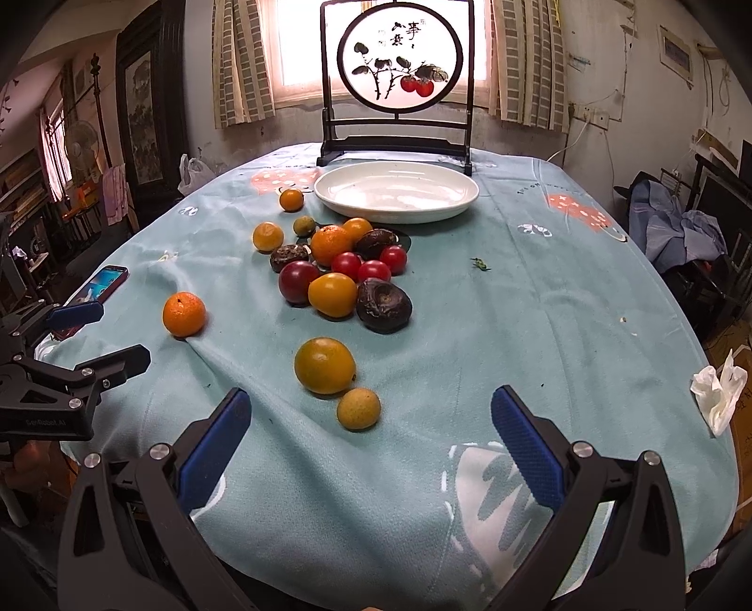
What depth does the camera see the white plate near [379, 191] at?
456 mm
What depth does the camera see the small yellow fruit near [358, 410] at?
164 mm
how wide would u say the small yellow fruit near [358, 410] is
27 mm
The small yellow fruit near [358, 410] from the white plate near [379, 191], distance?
387 mm
